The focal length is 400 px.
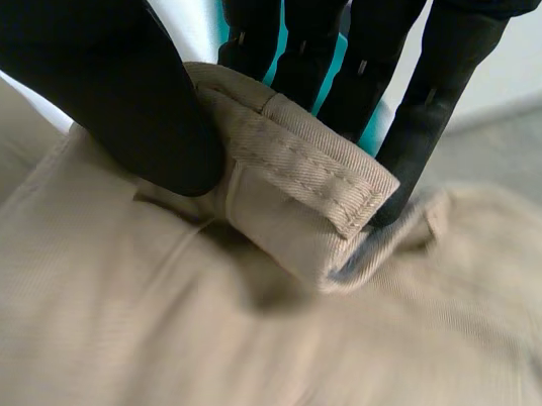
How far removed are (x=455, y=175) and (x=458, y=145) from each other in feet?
0.247

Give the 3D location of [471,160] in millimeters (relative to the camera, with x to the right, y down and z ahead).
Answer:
(386, -82, 777)

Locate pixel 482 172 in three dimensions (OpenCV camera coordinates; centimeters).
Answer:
(39.4, -5.7, 75.1)

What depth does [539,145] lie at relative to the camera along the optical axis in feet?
2.386

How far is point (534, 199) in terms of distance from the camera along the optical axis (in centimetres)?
67.4

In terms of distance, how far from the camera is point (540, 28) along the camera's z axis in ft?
2.301

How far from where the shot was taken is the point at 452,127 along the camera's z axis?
0.845 meters

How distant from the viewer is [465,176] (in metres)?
0.763

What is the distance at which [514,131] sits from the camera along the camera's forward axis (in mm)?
768

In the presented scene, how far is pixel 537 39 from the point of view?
71.5cm

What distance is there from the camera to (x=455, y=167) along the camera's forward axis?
0.785 metres

